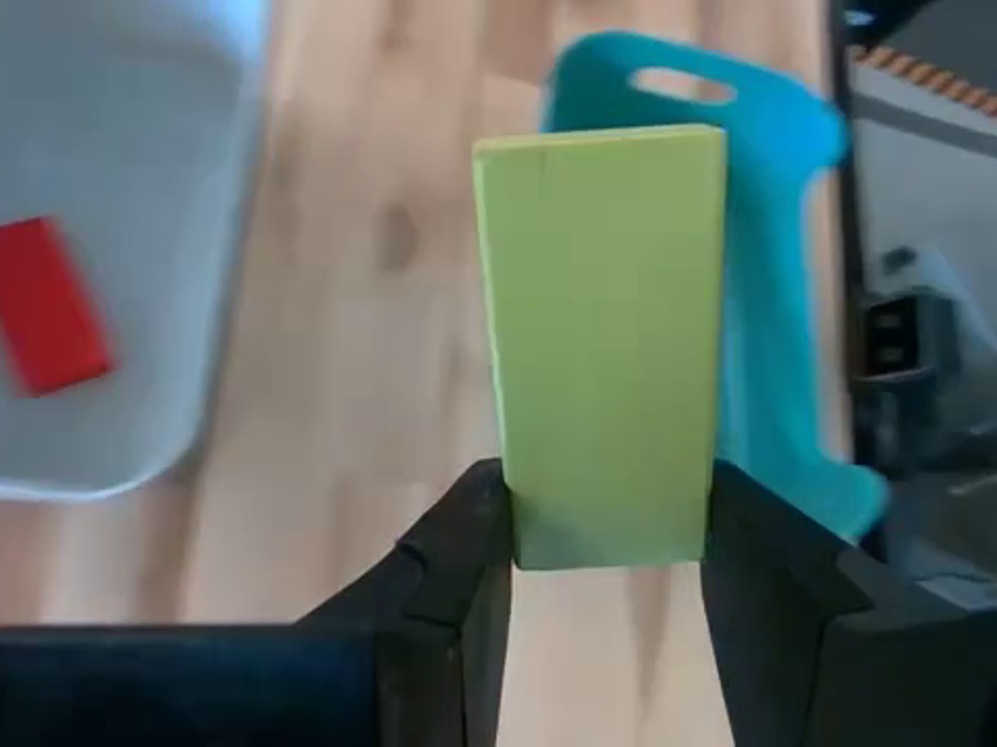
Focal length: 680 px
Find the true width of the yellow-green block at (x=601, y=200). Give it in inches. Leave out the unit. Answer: 1.1
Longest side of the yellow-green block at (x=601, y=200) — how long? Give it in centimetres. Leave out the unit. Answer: 6.0
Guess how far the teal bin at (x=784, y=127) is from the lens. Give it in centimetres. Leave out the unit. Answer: 31.2
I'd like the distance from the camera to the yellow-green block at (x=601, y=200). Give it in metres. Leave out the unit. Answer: 0.081
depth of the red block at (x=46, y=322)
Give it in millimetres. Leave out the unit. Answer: 238
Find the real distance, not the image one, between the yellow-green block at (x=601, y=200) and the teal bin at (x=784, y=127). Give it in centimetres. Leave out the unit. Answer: 27.2
